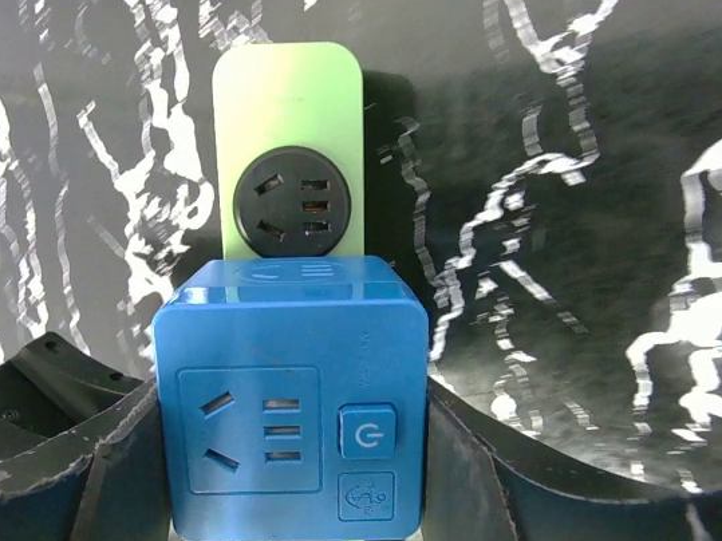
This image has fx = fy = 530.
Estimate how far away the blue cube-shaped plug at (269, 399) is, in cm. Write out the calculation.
Real span ≈ 5.8 cm
Edges: (159, 401), (424, 397)
Span in pixels = sqrt((424 - 159)^2 + (401 - 397)^2) = 265 px
Depth = focal length * real span / span in pixels = 530 * 5.8 / 265 = 11.6 cm
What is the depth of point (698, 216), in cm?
14.3
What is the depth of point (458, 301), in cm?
18.2
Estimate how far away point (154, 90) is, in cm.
22.9
